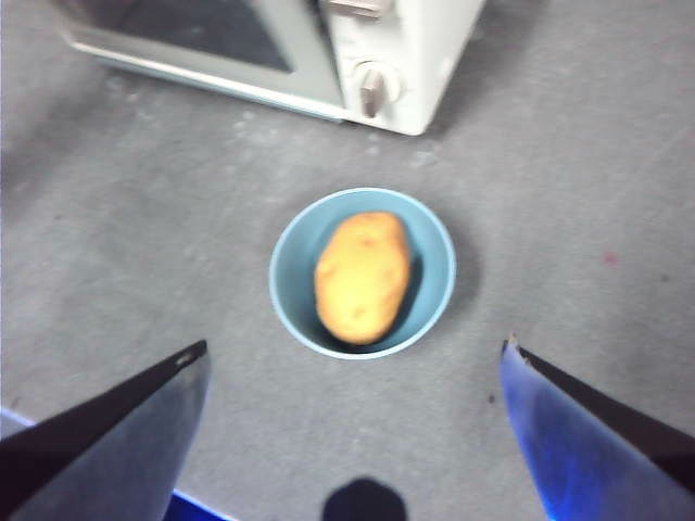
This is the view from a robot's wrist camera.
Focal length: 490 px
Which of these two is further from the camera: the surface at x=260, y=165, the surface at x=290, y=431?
I think the surface at x=260, y=165.

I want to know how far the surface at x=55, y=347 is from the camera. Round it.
Close to 0.38 meters.

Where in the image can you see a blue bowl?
x=291, y=284

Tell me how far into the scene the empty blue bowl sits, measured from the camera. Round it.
The camera can't see the empty blue bowl from here.

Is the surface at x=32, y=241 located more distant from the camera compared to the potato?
yes

